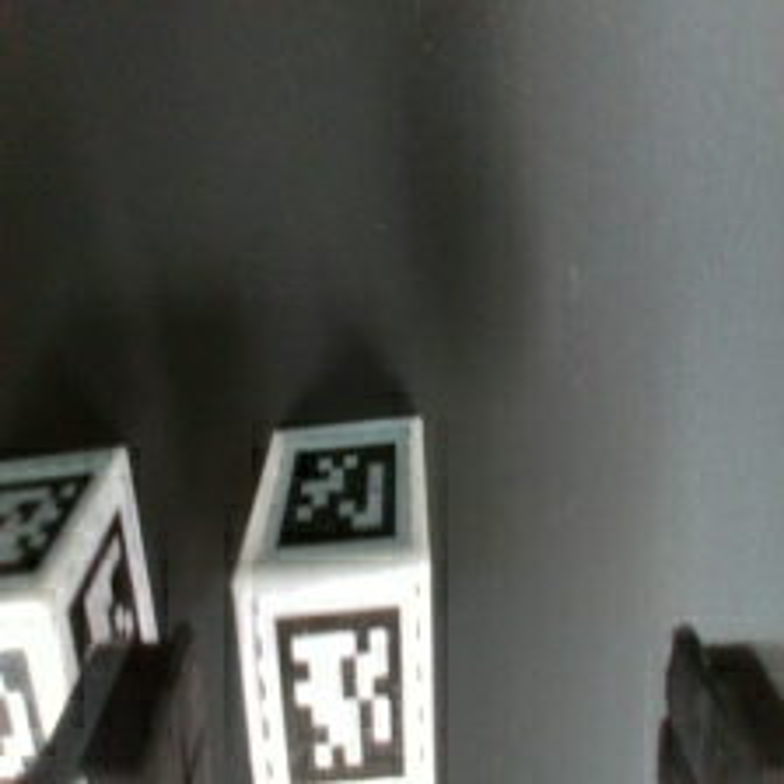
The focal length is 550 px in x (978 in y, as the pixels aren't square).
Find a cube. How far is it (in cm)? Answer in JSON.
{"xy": [330, 586], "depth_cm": 8.7}
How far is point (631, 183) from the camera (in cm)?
10.5
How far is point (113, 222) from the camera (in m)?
0.104
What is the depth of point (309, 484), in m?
0.103
